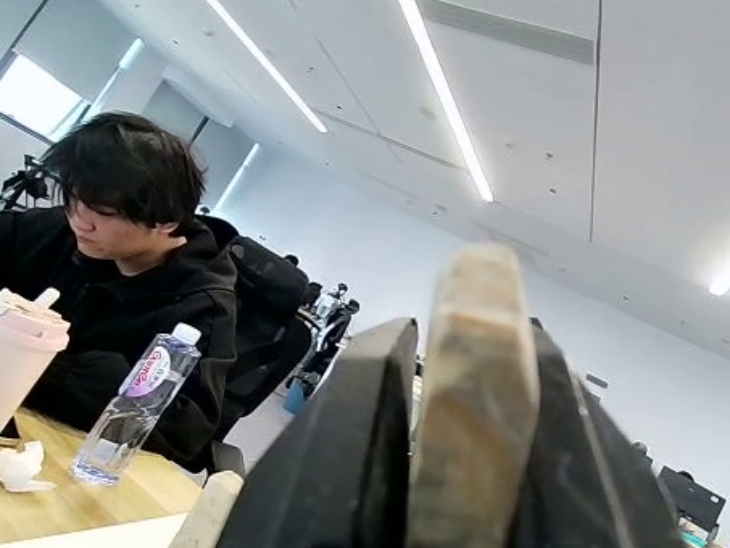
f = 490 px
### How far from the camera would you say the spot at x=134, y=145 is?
roughly 91.3cm

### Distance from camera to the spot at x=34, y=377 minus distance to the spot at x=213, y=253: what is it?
roughly -45.3cm

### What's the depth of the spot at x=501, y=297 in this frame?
roughly 6.8cm

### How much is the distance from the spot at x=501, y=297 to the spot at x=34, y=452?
roughly 72.8cm

